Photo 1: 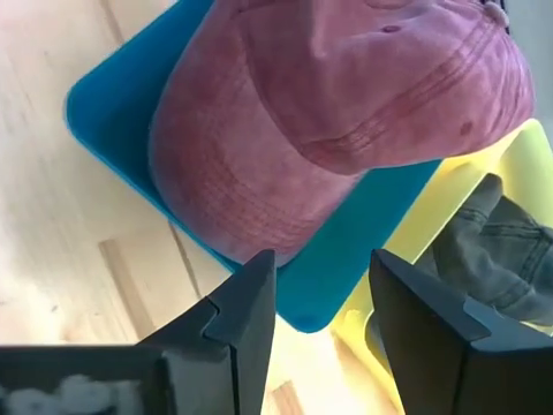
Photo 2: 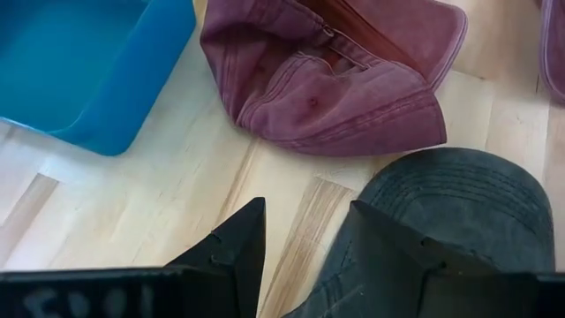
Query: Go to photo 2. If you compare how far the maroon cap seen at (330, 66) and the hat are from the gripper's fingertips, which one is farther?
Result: the hat
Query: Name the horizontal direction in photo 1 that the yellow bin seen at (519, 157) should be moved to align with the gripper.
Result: left
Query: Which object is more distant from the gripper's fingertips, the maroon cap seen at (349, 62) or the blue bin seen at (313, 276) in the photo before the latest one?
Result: the blue bin
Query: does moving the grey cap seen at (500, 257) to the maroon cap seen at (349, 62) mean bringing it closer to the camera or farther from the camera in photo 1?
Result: closer
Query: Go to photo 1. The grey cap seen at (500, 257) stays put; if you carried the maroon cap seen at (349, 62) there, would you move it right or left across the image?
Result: right
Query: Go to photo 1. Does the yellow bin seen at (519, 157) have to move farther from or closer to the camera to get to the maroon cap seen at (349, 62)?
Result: closer
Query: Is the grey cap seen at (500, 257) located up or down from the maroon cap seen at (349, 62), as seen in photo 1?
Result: down
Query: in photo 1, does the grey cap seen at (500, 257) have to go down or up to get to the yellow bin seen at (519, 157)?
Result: up
